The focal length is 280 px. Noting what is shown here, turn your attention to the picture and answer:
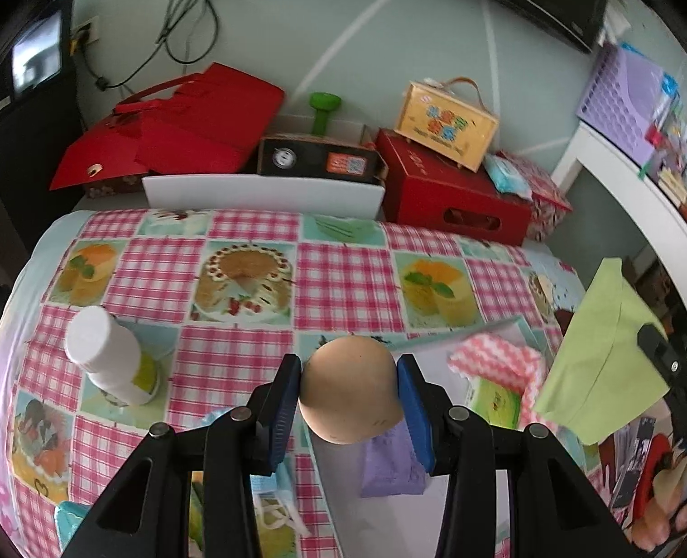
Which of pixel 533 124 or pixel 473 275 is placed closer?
pixel 473 275

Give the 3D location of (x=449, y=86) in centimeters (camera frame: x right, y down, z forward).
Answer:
(23.5, -43.6, 48.0)

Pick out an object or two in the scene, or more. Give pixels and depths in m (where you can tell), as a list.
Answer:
- purple packet [392,471]: 0.190 m
- green cloth [603,355]
- tan rounded soft ball [349,389]: 0.107 m
- white tray [514,328]: 0.322 m
- white bottle [109,357]
- pink-and-white checked cloth [494,364]: 0.273 m

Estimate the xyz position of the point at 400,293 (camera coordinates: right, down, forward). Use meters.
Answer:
(0.070, 0.018, 0.336)

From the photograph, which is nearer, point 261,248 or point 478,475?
point 478,475

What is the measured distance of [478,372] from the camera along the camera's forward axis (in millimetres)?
276

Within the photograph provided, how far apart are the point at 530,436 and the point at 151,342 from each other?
31.8 centimetres

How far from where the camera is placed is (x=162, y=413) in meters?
0.199

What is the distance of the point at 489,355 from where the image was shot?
0.276 meters

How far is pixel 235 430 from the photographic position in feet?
0.222

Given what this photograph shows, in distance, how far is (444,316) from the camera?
328 millimetres

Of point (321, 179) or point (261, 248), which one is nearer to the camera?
point (261, 248)

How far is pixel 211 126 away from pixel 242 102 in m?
0.114

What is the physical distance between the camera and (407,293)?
0.338 m

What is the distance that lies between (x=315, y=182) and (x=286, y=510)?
0.410 metres

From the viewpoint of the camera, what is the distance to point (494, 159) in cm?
53.9

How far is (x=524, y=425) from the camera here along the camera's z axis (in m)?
0.223
